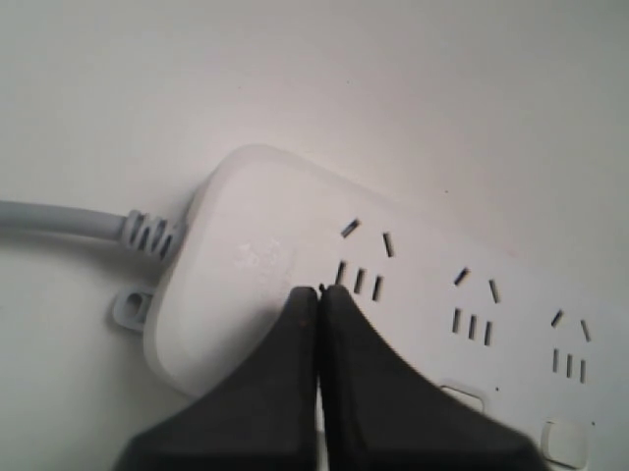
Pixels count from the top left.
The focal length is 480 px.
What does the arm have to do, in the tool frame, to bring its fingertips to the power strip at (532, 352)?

Move 7.2 cm to the right, 2.9 cm down and 3.6 cm forward.

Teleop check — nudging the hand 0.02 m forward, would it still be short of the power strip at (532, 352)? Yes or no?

yes

